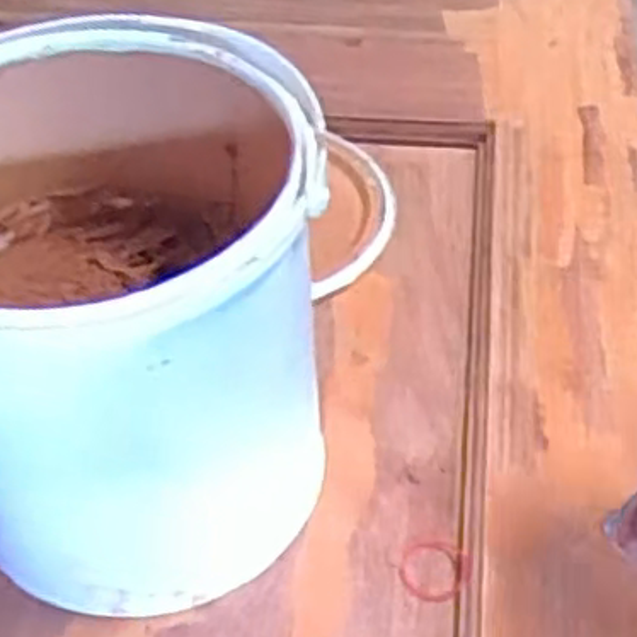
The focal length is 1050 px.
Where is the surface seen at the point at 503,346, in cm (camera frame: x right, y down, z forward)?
(10.2, 1.6, 57.9)

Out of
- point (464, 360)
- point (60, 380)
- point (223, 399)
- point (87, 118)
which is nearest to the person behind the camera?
point (60, 380)

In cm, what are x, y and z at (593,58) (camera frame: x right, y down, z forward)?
(19.8, -18.6, 77.4)

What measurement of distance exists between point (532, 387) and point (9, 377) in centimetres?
29.2

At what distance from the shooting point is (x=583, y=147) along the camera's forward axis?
705 mm

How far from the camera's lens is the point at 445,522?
0.509 meters

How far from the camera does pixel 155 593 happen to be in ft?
1.516

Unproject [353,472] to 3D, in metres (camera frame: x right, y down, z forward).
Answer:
(0.018, 0.077, 0.522)

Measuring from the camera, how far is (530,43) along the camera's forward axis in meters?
0.791

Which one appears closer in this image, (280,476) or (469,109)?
(280,476)

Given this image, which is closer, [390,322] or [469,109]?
[390,322]

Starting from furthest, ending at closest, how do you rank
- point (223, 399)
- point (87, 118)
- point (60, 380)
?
point (87, 118)
point (223, 399)
point (60, 380)

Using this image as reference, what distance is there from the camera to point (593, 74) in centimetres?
76.0

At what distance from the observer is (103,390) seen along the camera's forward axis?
1.193ft

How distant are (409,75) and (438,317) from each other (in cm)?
23.7

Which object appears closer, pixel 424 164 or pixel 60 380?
pixel 60 380

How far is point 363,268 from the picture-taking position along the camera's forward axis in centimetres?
62.8

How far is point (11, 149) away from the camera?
19.05 inches

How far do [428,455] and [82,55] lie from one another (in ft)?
0.827

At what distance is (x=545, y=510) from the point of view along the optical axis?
497mm

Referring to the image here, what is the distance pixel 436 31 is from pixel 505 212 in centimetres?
21.6

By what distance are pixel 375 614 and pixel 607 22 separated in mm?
525

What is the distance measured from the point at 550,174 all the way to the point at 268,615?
0.359m
